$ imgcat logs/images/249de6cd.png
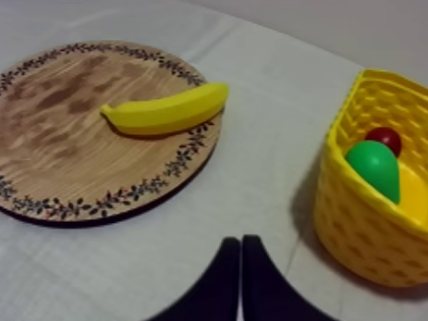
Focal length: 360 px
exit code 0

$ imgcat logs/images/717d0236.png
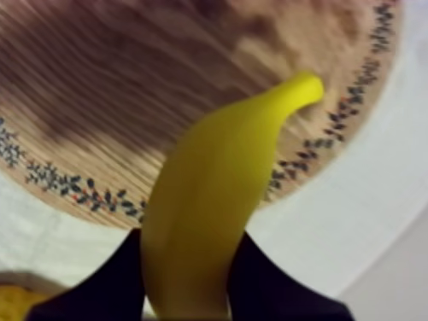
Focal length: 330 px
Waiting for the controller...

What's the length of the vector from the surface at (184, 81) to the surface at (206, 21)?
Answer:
3.8 centimetres
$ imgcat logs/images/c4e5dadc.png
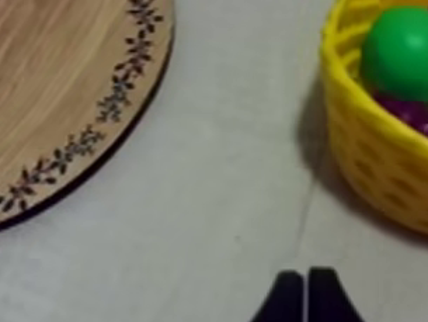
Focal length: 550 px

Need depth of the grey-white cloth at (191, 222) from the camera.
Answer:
31.3 centimetres
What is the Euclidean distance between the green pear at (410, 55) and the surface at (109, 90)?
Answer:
18.7 centimetres
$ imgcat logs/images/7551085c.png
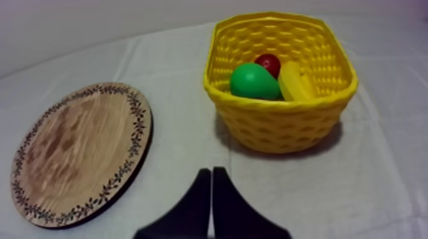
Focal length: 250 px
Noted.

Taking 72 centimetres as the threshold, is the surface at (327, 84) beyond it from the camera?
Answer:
nope
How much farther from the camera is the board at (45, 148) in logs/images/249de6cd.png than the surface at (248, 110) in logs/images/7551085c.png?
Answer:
9.6 centimetres
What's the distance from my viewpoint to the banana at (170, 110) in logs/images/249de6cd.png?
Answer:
35.1 centimetres
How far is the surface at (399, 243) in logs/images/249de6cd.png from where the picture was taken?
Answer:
23.5 centimetres
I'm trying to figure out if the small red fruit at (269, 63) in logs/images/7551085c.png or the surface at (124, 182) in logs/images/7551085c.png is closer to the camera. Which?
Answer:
the surface at (124, 182) in logs/images/7551085c.png
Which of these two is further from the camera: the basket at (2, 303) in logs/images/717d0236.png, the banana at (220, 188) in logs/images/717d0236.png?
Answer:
the basket
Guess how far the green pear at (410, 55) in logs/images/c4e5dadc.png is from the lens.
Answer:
30.9 centimetres
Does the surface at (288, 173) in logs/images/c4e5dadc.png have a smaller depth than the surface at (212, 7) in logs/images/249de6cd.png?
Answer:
yep
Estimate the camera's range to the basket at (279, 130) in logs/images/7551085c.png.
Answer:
26.3 centimetres
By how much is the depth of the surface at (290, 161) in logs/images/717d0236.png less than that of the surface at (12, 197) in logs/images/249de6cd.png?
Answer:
5.0 centimetres
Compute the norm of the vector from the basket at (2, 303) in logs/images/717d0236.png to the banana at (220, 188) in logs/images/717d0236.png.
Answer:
24.8 centimetres
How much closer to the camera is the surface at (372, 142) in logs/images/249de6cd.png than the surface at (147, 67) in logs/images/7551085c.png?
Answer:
15.1 centimetres
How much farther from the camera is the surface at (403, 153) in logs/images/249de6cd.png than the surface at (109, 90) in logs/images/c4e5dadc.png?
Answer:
6.1 centimetres
